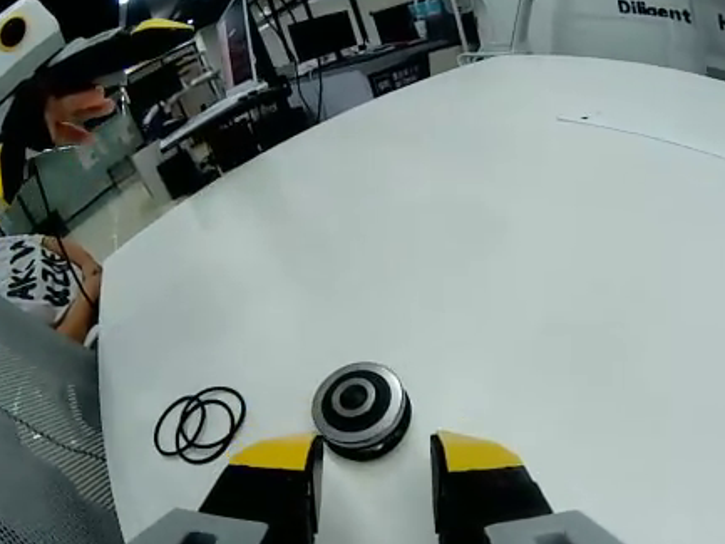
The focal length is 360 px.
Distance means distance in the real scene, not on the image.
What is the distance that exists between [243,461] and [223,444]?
0.097m

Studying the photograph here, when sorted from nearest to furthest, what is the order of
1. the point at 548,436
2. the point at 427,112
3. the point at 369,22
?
the point at 548,436, the point at 427,112, the point at 369,22

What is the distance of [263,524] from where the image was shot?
5.8 centimetres

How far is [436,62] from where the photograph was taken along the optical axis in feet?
6.739

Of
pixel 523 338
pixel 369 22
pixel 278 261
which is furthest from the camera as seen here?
pixel 369 22

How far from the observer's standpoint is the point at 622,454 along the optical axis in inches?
3.92

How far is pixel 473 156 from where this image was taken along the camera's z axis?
345 millimetres

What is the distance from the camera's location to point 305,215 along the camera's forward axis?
347 mm

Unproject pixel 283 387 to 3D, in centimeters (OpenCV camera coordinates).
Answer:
(-4.3, 6.4, 18.6)

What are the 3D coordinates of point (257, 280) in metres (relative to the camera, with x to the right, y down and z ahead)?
(-0.086, 0.007, 0.280)

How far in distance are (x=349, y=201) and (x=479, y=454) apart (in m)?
0.286

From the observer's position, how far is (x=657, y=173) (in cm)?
22.9

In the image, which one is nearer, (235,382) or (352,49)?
(235,382)

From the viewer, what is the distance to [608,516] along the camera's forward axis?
83mm

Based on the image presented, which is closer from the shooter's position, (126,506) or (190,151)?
(126,506)

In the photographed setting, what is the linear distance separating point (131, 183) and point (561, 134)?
5.507 metres

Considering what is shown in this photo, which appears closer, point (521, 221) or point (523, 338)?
point (523, 338)

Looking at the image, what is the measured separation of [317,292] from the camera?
244 millimetres

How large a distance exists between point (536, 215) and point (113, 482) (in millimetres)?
346

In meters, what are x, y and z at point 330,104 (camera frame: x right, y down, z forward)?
(-0.210, -1.099, 2.146)

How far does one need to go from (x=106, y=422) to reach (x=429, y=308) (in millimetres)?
249

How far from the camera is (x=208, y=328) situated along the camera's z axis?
24.9cm

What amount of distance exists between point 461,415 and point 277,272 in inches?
7.40
